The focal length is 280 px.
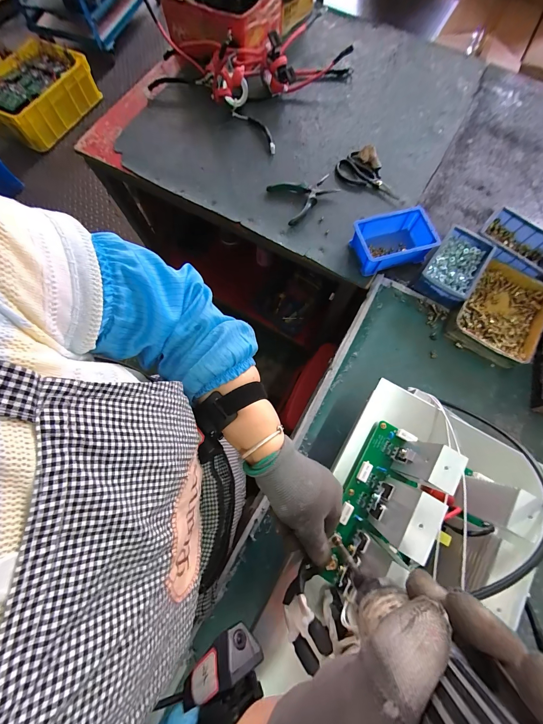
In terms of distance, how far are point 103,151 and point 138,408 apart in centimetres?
76.4

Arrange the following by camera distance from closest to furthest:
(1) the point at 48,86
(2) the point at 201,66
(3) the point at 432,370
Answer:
(3) the point at 432,370 → (2) the point at 201,66 → (1) the point at 48,86

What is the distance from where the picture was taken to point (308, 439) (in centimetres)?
48.1

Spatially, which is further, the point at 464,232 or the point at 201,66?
the point at 201,66

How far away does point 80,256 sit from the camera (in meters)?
0.190

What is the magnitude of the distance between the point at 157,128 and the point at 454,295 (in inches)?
31.10

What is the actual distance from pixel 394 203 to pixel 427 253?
0.163m

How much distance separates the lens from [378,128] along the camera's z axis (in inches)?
27.93

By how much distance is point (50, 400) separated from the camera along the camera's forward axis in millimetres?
151

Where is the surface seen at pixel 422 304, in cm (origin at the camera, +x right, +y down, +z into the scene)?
(30.4, -11.6, 55.8)

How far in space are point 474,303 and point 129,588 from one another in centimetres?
66.0

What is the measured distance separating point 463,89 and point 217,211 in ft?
2.510

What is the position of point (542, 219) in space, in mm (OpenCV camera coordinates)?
(610, -321, 624)

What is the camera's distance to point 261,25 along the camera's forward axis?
72.4 centimetres

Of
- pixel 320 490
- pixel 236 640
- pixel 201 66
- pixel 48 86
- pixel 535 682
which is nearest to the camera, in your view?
pixel 535 682

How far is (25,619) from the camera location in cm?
13.2

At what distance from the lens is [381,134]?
0.705m

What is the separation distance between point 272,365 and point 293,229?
0.763m

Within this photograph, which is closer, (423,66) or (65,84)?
(423,66)

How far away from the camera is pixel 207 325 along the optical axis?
275 mm

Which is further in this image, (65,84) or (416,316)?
(65,84)

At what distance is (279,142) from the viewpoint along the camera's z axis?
687mm

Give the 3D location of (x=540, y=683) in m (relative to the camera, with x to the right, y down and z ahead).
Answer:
(0.102, 0.122, 0.106)
